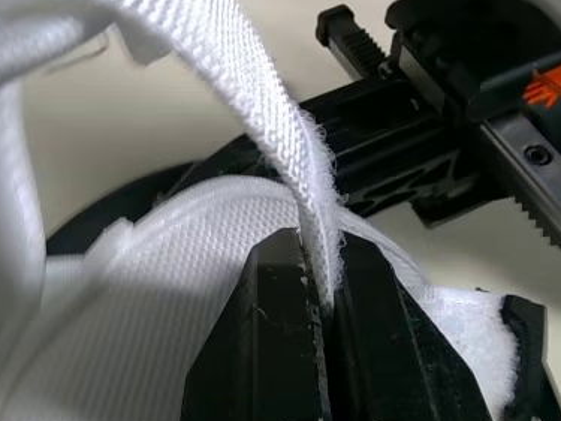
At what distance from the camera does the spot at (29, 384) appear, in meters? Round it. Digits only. 0.09
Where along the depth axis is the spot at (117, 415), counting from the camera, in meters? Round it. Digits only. 0.09
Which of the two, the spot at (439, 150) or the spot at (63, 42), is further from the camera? spot at (439, 150)
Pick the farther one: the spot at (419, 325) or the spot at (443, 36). spot at (443, 36)
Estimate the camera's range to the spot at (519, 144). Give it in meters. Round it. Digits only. 0.13
